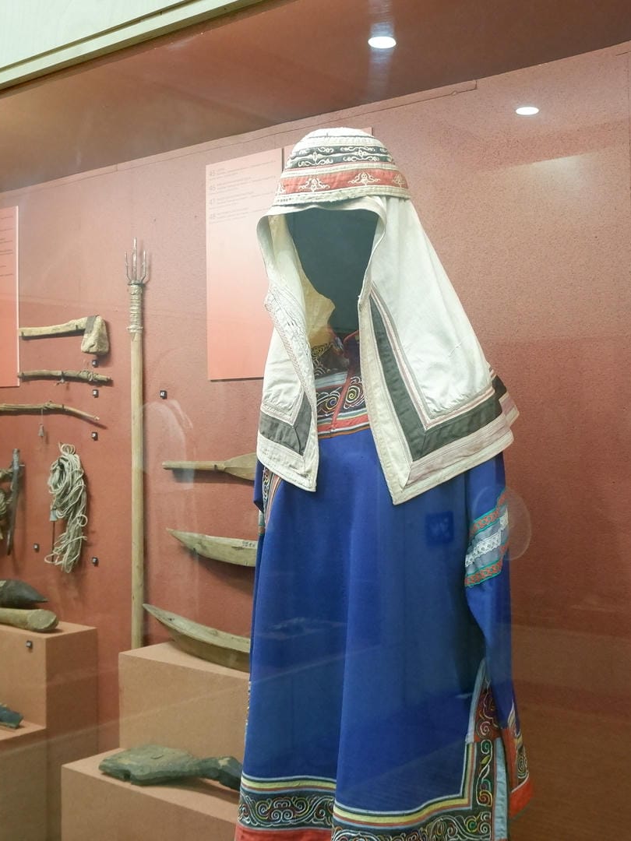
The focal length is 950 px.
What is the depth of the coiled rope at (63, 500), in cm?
247.0
